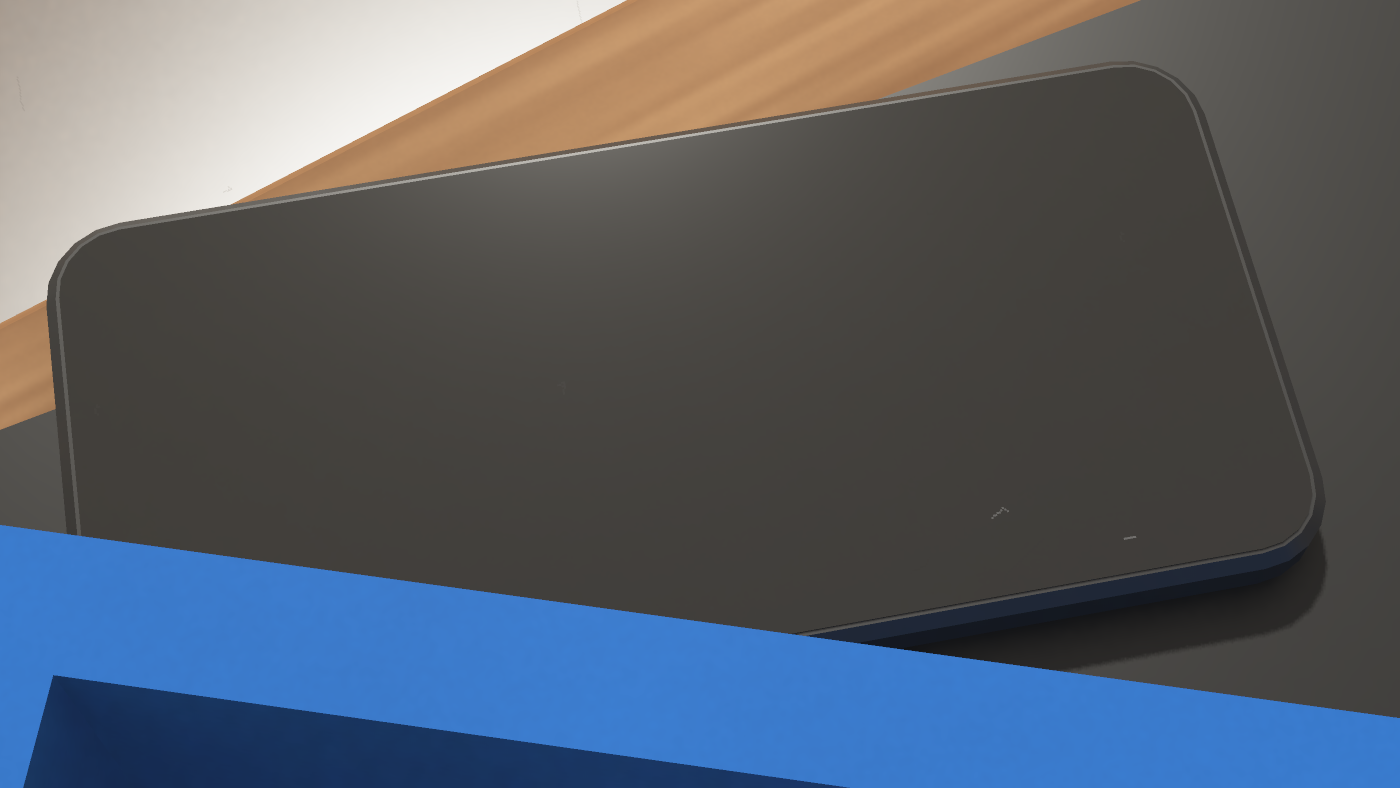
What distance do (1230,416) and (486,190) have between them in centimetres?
9.8

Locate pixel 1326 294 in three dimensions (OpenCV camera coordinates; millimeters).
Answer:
(81, -13, 322)

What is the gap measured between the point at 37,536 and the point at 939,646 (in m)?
0.15

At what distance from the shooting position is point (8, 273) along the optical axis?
114.5 centimetres

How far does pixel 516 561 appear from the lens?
0.973 feet

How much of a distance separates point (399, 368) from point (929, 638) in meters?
0.07

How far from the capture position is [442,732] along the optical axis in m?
0.17

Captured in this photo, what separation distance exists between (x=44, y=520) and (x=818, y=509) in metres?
0.10

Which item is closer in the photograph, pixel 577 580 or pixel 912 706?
pixel 912 706

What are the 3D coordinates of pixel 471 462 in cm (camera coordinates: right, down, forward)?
(-2.8, 0.8, 30.2)

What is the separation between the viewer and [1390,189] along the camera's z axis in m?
0.33

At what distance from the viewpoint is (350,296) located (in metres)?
0.31

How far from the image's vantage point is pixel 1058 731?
0.564 feet

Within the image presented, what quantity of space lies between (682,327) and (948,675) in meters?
0.14

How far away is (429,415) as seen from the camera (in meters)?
0.30

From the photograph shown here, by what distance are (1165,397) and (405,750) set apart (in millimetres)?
153

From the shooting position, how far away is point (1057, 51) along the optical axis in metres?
0.34

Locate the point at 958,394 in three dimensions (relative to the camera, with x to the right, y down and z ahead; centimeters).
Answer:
(3.2, 0.0, 30.6)

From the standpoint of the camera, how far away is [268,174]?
1168 mm

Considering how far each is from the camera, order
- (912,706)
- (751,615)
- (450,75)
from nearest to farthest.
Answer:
(912,706), (751,615), (450,75)

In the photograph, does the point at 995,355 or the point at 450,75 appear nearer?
the point at 995,355

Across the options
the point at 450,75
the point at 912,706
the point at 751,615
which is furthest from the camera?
the point at 450,75
